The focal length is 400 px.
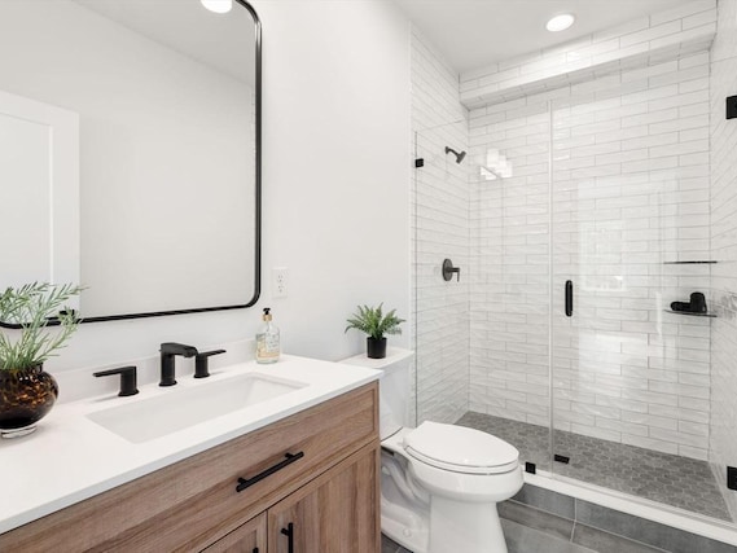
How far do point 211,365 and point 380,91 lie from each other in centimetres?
166

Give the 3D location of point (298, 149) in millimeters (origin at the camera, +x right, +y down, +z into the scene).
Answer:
(-285, -518, 1650)

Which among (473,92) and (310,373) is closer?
(310,373)

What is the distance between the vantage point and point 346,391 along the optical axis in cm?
112

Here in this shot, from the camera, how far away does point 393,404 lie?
84.2 inches

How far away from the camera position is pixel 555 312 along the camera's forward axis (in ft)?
7.84

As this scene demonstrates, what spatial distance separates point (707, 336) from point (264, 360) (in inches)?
93.5

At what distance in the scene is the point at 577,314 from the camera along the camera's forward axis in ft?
7.73

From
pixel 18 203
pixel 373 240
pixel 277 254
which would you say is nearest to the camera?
pixel 18 203

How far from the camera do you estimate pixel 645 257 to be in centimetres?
220

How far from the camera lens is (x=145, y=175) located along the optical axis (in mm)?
1170

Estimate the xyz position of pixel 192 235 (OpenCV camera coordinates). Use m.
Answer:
(-0.56, -0.13, 1.29)

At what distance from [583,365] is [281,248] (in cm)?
194

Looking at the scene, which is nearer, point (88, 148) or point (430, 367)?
point (88, 148)

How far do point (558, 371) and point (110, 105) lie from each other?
252 centimetres

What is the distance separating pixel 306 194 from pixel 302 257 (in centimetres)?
26

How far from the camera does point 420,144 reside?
100 inches

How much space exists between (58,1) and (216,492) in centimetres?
121

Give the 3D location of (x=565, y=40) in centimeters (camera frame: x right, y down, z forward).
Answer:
(128, -153, 261)

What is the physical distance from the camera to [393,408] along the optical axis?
2.13 m

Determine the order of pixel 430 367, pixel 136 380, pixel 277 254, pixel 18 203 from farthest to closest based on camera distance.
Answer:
pixel 430 367
pixel 277 254
pixel 136 380
pixel 18 203

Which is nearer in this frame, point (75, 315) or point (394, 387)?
point (75, 315)

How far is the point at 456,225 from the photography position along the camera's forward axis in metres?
2.74
